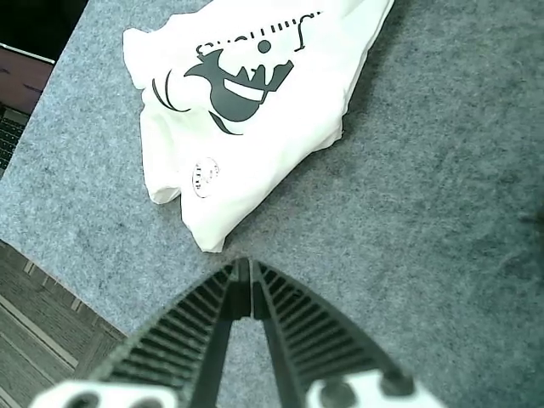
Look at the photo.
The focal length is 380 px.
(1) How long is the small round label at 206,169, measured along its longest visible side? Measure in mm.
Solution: 24 millimeters or so.
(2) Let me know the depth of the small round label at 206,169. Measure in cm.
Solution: The small round label at 206,169 sits about 24.3 centimeters away.
